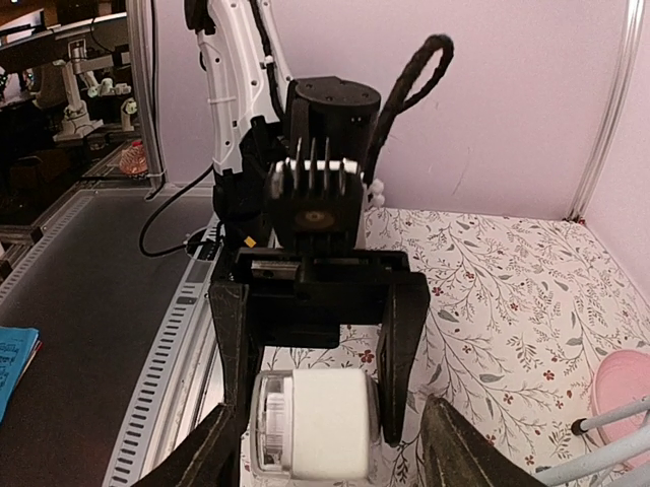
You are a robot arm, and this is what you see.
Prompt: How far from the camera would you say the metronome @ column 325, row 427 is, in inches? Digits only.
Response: 4.0

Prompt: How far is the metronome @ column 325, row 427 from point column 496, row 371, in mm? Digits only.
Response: 366

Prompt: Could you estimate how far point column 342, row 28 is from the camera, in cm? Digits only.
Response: 54.7

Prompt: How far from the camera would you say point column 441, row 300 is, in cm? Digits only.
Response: 48.2

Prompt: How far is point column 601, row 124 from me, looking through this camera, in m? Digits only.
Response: 0.606

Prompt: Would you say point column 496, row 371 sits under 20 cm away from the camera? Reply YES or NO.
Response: NO.

